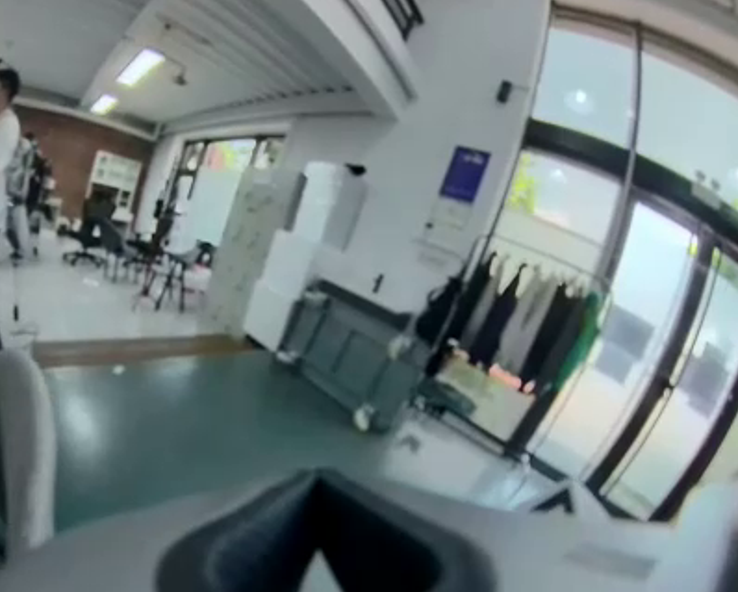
Question: checking depth order, the point at (473, 184) or the point at (217, 314) nearer the camera?
Answer: The point at (473, 184)

Question: From the camera's point of view, is the blue sign at pixel (468, 171) or the point at (238, 444) farther away?
Answer: The blue sign at pixel (468, 171)

Question: Tell me the distance from the viewpoint to the point at (384, 290).
Answer: 7.9 ft

Question: What's the z-distance of the point at (551, 164) from the camera?
Answer: 7.2 ft

Question: Estimate the distance from the camera to the point at (273, 320).
Answer: 7.4 ft

